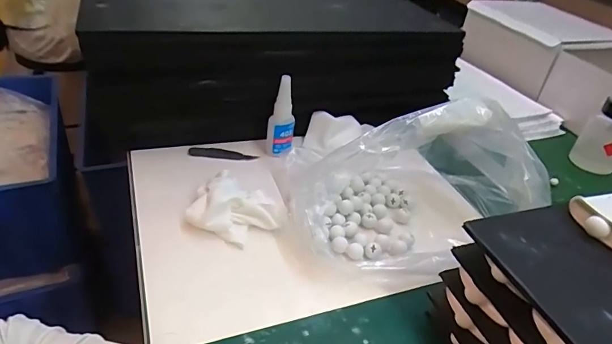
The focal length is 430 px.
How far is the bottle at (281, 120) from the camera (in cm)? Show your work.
Edges: (287, 74), (275, 156)
Physical size parallel to the image plane ~ 10.2 cm
Size in the image = sqrt((287 - 275)**2 + (156 - 74)**2) = 83 px
Distance from the camera = focal length * physical size / size in the image = 430 * 10.2 / 83 = 52.8 cm
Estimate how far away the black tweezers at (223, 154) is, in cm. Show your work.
Edges: (188, 150), (258, 157)
Physical size parallel to the image plane ~ 8.7 cm
Size in the image = sqrt((258 - 188)**2 + (157 - 150)**2) = 70 px
Distance from the camera = focal length * physical size / size in the image = 430 * 8.7 / 70 = 53.4 cm
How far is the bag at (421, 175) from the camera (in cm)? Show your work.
Edges: (321, 253), (517, 125)
Physical size parallel to the image plane ~ 24.4 cm
Size in the image = sqrt((517 - 321)**2 + (253 - 125)**2) = 234 px
Distance from the camera = focal length * physical size / size in the image = 430 * 24.4 / 234 = 44.8 cm
